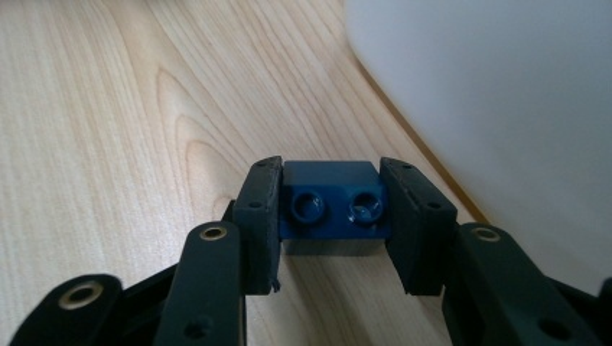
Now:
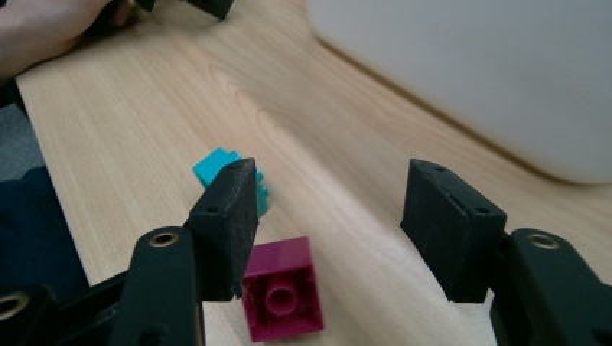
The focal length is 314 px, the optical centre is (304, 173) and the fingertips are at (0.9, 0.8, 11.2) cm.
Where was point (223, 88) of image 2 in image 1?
[168, 128]
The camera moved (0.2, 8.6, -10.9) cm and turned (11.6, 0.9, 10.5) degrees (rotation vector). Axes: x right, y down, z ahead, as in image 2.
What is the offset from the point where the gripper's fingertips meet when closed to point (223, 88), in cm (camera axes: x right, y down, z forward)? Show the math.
Match in image 1: (168, 128)
Lens distortion: small
Corrected for the turn = (168, 128) rotated by (-11.6, -0.9, -10.5) degrees = (162, 218)
Disparity in y = 218 − 88 = 130 px
Pixels from centre = 218 − 173 = 45 px
Depth = (focal length × move down − pixels from centre × move ahead) / disparity = (314 × 8.6 − 45 × (-10.9)) / 130 = (2700.4 − (-490.5)) / 130 = 3190.9 / 130 = 24.5 cm
Right of the camera = (x − centre x) × depth / focal length = (223 − 304) × 24.5 / 314 = -6.3 cm
Down from the camera = (y − centre y) × depth / focal length = (88 − 173) × 24.5 / 314 = -6.6 cm
From the fingertips = (right, down, depth) − fingertips = (-6.3, -6.6, 24.5) − (0.9, 0.8, 11.2) = (-7.2, -7.4, 13.3) cm
Between the fingers? no
